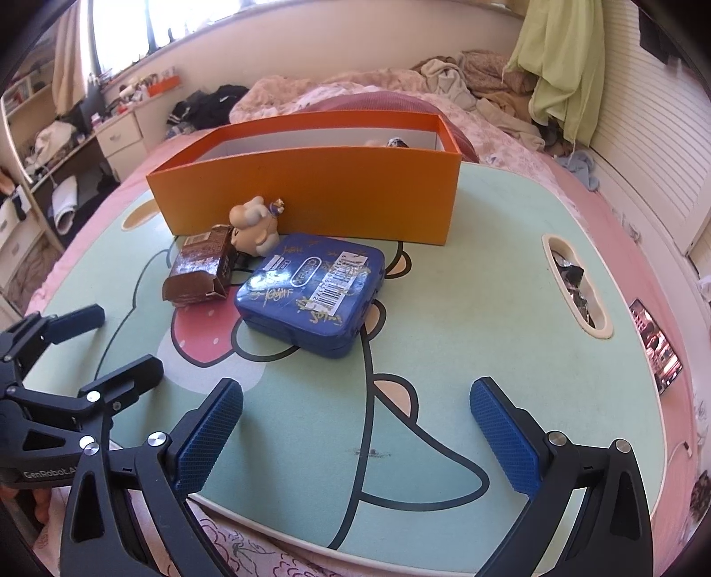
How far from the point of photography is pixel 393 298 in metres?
0.149

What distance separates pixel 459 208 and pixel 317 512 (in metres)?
0.228

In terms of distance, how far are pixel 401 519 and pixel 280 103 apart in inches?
49.08

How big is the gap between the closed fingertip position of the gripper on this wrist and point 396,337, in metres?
0.027

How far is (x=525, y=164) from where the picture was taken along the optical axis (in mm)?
487

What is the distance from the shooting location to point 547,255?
17.2 cm

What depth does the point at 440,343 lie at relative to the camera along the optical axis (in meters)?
0.131

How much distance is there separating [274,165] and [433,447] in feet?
0.544

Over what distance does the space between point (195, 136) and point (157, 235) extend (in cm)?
112.1

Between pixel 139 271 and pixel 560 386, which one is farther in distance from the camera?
pixel 139 271

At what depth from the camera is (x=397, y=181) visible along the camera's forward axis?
0.459 ft

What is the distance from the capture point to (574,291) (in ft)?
0.516

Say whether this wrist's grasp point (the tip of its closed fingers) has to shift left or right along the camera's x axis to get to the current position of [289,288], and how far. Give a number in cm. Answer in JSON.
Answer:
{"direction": "left", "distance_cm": 3.2}

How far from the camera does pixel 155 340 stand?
0.441 ft

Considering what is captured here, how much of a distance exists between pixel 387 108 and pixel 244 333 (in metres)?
0.348

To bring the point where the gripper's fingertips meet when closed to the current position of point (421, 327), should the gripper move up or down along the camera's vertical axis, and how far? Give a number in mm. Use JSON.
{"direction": "up", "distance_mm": 24}

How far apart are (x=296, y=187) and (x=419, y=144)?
0.471 feet

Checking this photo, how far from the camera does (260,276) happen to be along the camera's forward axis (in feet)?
0.439

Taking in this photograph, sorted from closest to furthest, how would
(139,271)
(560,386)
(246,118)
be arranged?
1. (560,386)
2. (139,271)
3. (246,118)

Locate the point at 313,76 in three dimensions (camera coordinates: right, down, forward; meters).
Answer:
(-0.193, -1.048, 0.935)

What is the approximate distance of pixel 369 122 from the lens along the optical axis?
0.214 meters

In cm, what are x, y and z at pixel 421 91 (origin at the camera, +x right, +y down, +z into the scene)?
(25.5, -82.0, 81.1)

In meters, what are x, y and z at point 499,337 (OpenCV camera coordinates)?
(0.077, 0.018, 0.132)

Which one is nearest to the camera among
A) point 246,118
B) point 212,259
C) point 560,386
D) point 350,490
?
point 350,490

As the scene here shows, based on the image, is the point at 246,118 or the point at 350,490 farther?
the point at 246,118

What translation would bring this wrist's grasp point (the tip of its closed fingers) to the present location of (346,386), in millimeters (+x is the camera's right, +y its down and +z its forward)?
(-5, 1, -11)

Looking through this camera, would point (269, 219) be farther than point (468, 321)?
Yes
